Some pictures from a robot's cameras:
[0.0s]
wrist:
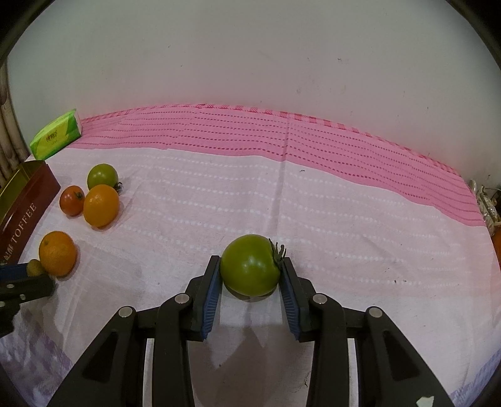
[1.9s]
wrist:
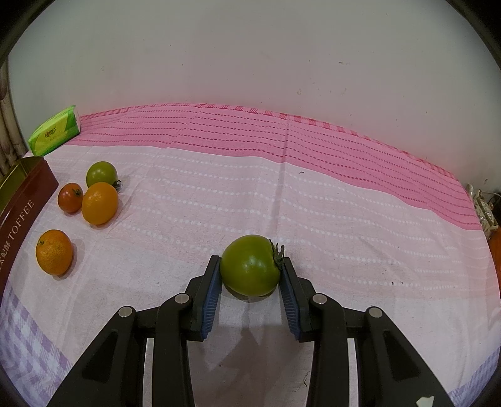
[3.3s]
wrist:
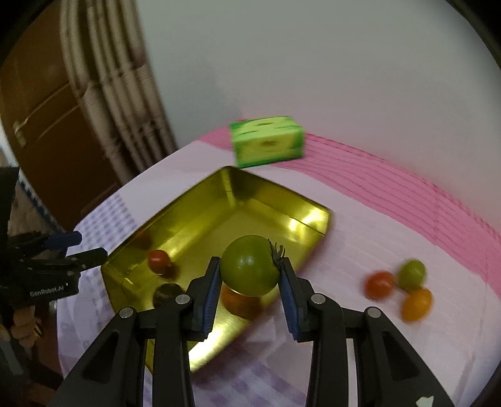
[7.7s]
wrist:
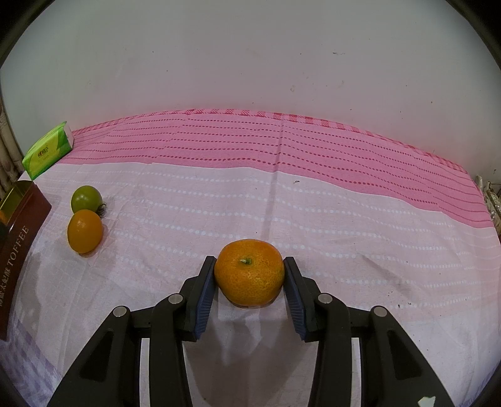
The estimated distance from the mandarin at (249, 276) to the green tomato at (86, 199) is 0.16 metres.
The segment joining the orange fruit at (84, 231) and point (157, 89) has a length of 0.29 metres.
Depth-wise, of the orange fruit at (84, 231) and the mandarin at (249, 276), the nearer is the mandarin.
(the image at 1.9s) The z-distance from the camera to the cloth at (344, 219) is 0.16 metres.
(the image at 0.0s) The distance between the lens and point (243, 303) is 0.11 metres.
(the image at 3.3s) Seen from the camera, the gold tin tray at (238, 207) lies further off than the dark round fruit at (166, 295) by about 0.11 metres.
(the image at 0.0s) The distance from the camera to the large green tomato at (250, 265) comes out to 0.09 metres.
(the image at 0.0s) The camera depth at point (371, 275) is 0.12 metres.
